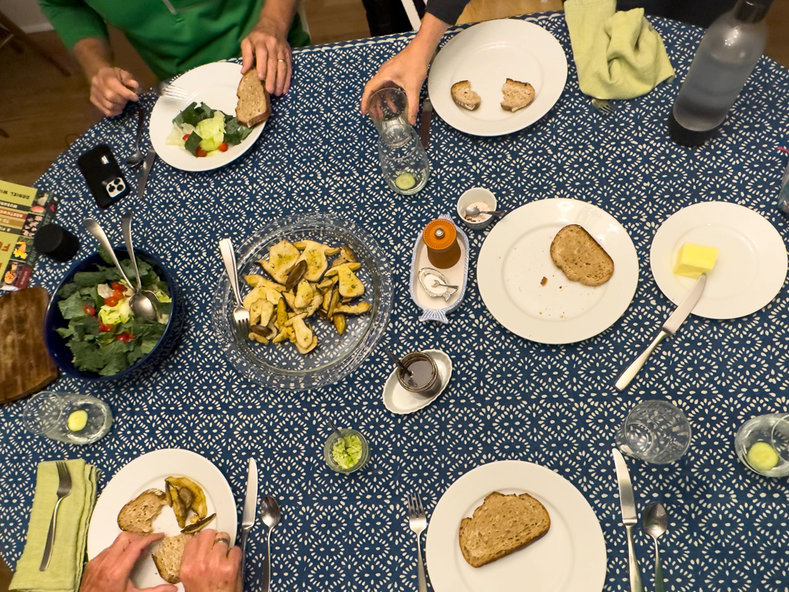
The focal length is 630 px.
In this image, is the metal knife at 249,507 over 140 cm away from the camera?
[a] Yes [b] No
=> b
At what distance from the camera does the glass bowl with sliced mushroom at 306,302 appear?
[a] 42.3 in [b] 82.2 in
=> a
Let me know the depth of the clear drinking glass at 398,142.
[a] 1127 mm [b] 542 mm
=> a
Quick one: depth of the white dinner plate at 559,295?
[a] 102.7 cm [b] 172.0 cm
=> a
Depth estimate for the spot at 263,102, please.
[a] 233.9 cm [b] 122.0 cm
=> b
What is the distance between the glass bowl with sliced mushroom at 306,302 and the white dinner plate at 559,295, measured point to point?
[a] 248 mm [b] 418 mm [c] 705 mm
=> b
